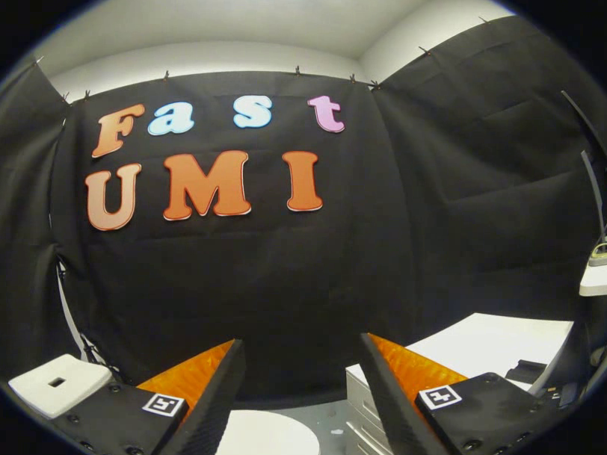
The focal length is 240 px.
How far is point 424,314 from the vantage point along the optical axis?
1.13 meters

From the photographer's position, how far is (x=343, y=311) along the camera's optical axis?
43.54 inches

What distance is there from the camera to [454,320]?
3.198 ft

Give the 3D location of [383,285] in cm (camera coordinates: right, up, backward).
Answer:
(40.2, -33.1, -115.4)

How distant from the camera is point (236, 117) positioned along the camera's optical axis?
3.697 ft

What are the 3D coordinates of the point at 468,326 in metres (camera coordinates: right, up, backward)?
(0.465, -0.306, -0.517)

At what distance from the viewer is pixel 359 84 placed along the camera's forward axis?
1445mm

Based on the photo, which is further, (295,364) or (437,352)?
(295,364)

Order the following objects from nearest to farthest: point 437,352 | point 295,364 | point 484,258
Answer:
1. point 437,352
2. point 484,258
3. point 295,364

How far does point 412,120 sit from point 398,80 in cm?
40.5

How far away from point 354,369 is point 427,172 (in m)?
1.10

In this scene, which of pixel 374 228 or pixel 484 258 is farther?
pixel 374 228

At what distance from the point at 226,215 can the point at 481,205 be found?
1.14m

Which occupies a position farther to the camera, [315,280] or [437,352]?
[315,280]

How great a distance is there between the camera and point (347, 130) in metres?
1.29

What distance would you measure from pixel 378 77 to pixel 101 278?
296.9 cm

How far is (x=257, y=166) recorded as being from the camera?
1099 mm

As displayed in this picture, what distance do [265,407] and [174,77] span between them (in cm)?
231.4

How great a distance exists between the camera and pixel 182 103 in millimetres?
1073

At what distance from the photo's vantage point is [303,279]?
1.08 m

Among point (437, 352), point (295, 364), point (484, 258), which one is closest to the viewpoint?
point (437, 352)

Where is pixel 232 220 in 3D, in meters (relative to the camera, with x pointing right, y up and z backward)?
(-0.306, 0.036, -1.032)

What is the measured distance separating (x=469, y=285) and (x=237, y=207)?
3.772 ft
